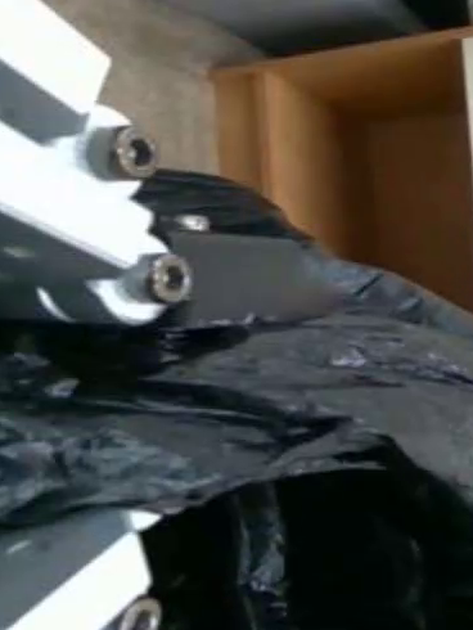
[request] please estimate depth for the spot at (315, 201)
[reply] about 37.2 inches
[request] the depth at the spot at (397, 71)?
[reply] about 33.4 inches
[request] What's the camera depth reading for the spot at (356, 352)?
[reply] about 4.8 inches
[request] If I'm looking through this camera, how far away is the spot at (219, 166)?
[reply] about 34.7 inches
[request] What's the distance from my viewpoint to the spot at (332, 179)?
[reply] about 38.7 inches
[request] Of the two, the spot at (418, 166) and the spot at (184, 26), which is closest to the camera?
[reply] the spot at (184, 26)
